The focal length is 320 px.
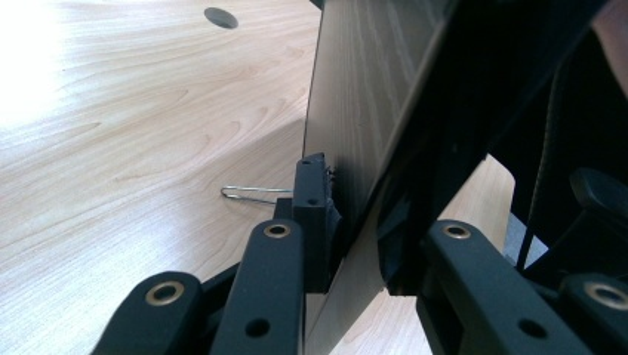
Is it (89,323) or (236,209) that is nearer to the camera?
(89,323)

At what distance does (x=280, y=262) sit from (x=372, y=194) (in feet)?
0.078

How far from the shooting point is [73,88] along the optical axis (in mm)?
289

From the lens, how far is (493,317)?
0.051 metres

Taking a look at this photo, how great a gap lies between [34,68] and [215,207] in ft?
0.667

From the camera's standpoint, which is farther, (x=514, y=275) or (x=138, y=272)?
(x=138, y=272)

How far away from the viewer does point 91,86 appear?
29.8cm

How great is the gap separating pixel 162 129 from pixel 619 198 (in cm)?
55.2

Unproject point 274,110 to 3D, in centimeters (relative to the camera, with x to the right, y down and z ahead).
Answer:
(-4.8, -8.3, 39.5)

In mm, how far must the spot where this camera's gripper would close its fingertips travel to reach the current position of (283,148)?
258

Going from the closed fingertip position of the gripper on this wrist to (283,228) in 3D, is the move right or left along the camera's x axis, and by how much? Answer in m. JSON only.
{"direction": "left", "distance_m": 0.017}

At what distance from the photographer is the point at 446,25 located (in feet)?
0.142

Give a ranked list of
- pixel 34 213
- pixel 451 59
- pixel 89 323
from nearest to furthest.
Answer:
1. pixel 451 59
2. pixel 89 323
3. pixel 34 213

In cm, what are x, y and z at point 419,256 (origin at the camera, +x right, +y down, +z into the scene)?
(2.5, 1.9, 7.7)

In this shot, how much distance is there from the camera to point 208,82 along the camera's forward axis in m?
0.372

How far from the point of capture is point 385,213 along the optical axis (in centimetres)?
6.7

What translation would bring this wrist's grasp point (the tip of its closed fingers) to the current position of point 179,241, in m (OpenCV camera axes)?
(-0.115, 0.049, 0.140)

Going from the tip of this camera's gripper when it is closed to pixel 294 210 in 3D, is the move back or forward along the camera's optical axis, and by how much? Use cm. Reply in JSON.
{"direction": "back", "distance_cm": 2.8}

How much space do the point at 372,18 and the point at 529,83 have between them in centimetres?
5.1

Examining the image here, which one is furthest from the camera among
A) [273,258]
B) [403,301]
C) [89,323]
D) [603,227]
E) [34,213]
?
[603,227]

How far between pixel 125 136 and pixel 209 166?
0.250 feet

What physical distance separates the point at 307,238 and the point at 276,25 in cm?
51.1

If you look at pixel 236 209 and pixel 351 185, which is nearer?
pixel 351 185

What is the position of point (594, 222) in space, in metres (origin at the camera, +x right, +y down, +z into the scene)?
(0.362, 0.058, 0.412)

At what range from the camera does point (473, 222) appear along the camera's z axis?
1.440 ft

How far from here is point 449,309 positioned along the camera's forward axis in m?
0.072

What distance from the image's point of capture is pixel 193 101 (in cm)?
34.4
